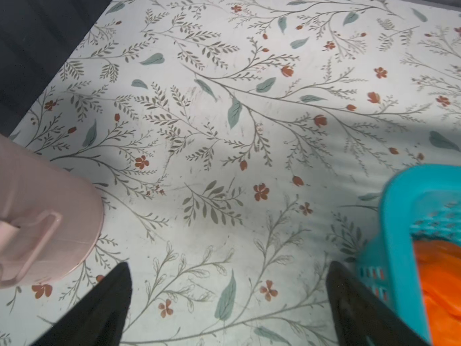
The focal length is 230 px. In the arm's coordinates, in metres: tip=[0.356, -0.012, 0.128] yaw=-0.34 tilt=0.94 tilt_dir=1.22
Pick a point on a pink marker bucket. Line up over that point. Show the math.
Pink marker bucket: at (39, 195)
Going straight down, the gripper lands at: (226, 270)
Offset right in the image ≈ -0.118 m
Offset up in the image ≈ 0.041 m
Image right, in the arm's axes = (cos(yaw), sin(yaw)) = (cos(-0.34), sin(-0.34)) = (0.943, -0.333)
Image up, in the arm's axes = (-sin(yaw), cos(yaw)) = (0.333, 0.943)
Move = offset right · image right + offset up · image up = -0.118 · (0.943, -0.333) + 0.041 · (0.333, 0.943) = (-0.098, 0.078) m
Target = tip + move = (0.356, -0.012) + (-0.098, 0.078) = (0.258, 0.066) m
Length of the move = √((-0.098)² + 0.078²) = 0.125 m
Lined up already (within 0.02 m)? 0.125 ≥ 0.02, so no
